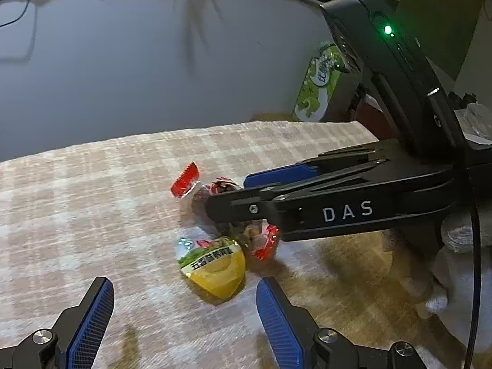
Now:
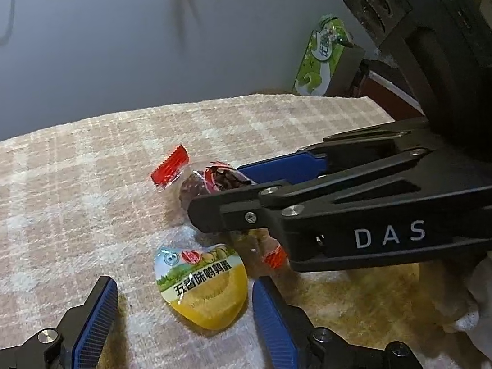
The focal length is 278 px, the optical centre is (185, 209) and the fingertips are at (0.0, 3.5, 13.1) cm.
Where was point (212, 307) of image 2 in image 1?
[219, 279]
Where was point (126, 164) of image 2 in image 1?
[150, 177]
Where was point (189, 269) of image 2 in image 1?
[202, 252]
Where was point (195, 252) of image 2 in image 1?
[206, 241]
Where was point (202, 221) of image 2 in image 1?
[217, 213]
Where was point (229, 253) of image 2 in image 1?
[230, 243]
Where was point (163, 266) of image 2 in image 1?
[183, 250]
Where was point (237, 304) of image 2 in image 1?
[238, 279]
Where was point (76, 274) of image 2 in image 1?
[113, 257]
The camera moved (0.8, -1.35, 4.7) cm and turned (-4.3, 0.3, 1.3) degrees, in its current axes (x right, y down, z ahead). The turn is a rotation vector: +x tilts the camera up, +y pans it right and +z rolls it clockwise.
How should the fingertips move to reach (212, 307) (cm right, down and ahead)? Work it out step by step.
In image 1: (219, 279)
Lens distortion: small
Without the rotation = (219, 279) rotated by (4.3, -0.3, -1.3) degrees = (218, 256)
Disparity in y = 256 - 307 = -51 px
Pixels from centre = 256 - 209 = 47 px
Depth = (focal length · move down - pixels from centre · move ahead) / disparity = (278 · (-1.35) - 47 · 4.7) / (-51) = (-375.3 - 220.9) / (-51) = -596.2 / (-51) = 11.7 cm
Right of the camera ≈ 1.2 cm
Down from the camera ≈ 4.3 cm
Offset = (right, down, depth) - fingertips = (1.2, 4.3, 11.7) - (0.0, 3.5, 13.1) = (1.2, 0.8, -1.4) cm
Between the fingers? yes
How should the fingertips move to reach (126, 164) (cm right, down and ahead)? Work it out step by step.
In image 1: (150, 177)
Lens distortion: small
Without the rotation = (150, 177) rotated by (4.3, -0.3, -1.3) degrees = (147, 156)
Disparity in x = 147 - 126 = 21 px
Pixels from centre = 147 - 185 = -38 px
Depth = (focal length · move right - pixels from centre · move ahead) / disparity = (278 · 0.8 - (-38) · 4.7) / 21 = (222.4 - (-178.6)) / 21 = 401 / 21 = 19.1 cm
Right of the camera ≈ -4.2 cm
Down from the camera ≈ -3.2 cm
Offset = (right, down, depth) - fingertips = (-4.2, -3.2, 19.1) - (0.0, 3.5, 13.1) = (-4.2, -6.7, 6.0) cm
Between the fingers? no
